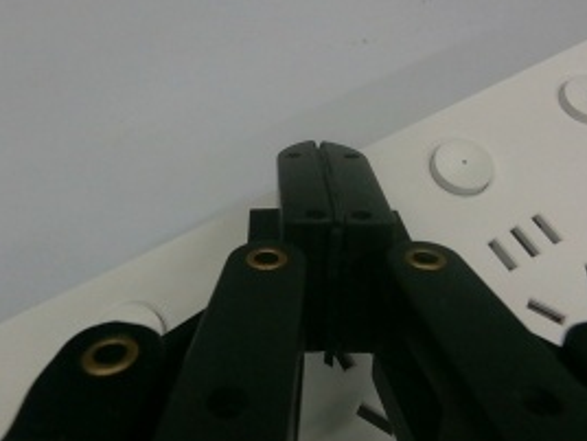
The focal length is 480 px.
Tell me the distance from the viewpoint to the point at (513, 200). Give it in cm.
11.3 centimeters.
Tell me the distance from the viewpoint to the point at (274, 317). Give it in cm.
6.5 centimeters.
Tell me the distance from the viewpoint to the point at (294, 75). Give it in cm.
17.0 centimeters.
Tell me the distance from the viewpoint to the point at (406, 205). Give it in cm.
11.3 centimeters.
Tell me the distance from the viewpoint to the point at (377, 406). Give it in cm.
9.2 centimeters.
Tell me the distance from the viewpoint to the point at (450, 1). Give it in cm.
18.8 centimeters.
